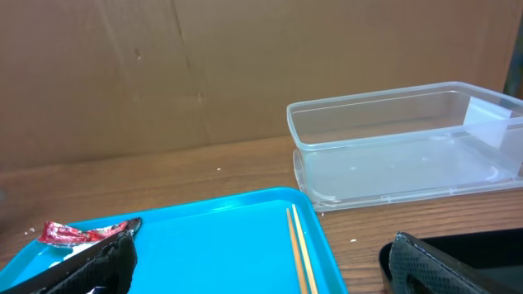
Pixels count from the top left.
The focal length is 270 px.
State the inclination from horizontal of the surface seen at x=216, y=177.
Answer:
Roughly 0 degrees.
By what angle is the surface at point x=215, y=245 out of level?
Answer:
Roughly 1 degree.
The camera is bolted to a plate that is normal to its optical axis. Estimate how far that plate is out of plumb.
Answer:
Roughly 25 degrees.
